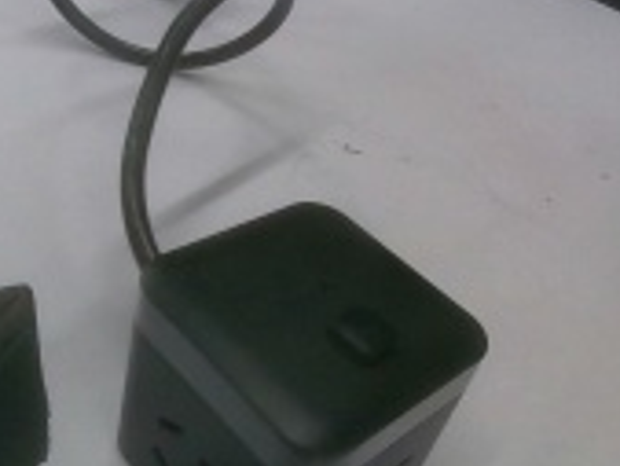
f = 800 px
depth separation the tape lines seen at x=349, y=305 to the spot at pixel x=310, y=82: Can't see any tape lines
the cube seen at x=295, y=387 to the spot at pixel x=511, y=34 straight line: 382 mm
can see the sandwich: No
